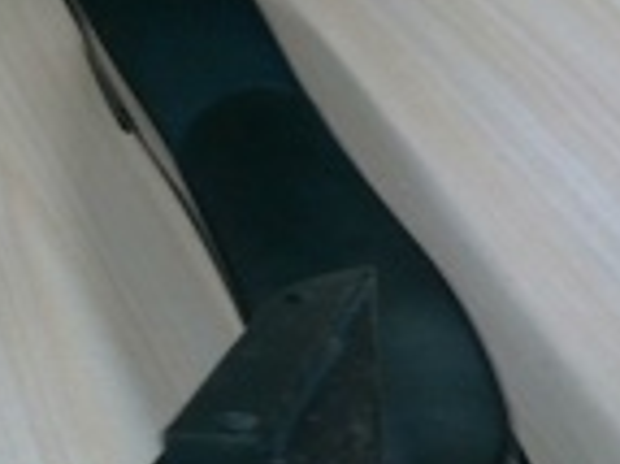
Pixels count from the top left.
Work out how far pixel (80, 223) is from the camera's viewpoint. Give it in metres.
Roughly 0.300 metres.
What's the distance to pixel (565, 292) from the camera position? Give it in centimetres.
It's 25.2 centimetres away.
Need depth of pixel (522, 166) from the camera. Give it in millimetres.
It's roughly 277 millimetres from the lens.
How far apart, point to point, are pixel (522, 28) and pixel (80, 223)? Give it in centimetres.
Close to 14.9 centimetres.
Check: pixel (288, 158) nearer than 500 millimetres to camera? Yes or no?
yes
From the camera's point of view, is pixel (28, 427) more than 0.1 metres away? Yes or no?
yes
